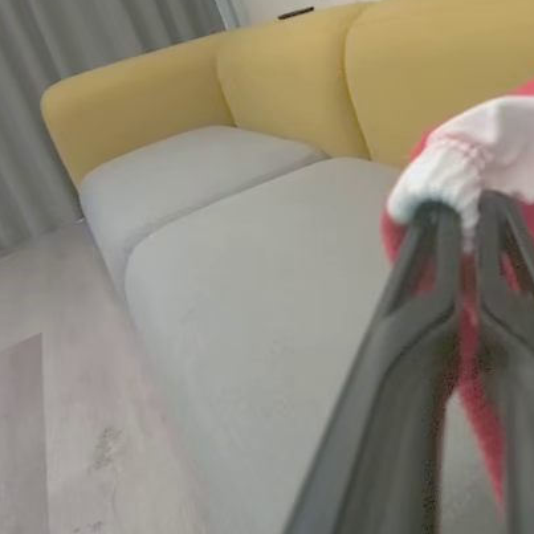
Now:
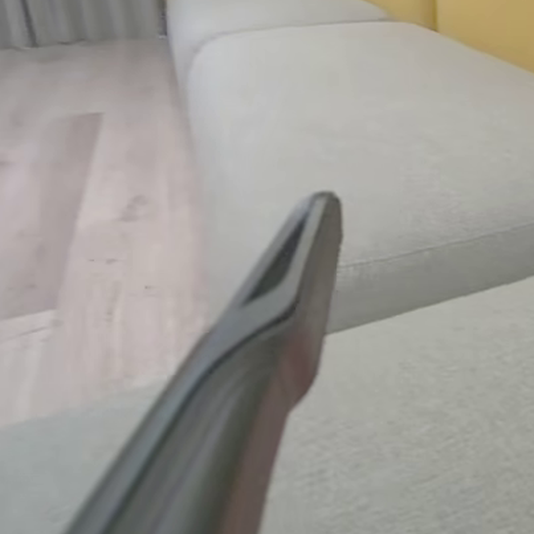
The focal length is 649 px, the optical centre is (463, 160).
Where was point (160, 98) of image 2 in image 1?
[98, 295]
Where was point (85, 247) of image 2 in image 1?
[65, 514]
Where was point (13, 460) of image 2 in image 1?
out of view
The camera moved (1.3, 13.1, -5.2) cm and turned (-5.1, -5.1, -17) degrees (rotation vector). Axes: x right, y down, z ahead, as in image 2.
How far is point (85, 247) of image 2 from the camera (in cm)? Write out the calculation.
Same point in image 1: (65, 514)
Lens distortion: too large to triangulate
Estimated depth ≈ 125.8 cm
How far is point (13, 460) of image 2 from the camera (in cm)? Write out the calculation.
Same point in image 1: out of view, so can't triangulate
Estimated depth ≈ 31.4 cm
